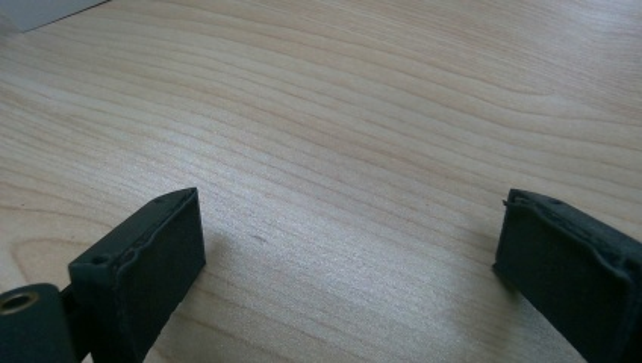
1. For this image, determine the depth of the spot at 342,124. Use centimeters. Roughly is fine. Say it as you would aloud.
Twelve centimetres
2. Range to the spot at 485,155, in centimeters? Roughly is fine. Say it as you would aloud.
Eleven centimetres
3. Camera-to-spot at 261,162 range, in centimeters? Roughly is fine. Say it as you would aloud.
Eleven centimetres
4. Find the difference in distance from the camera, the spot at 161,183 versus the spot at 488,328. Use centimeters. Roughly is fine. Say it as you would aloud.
Two centimetres
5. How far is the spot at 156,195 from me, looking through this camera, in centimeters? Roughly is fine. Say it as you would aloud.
Eleven centimetres
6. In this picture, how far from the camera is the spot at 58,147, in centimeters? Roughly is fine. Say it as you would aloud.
Twelve centimetres
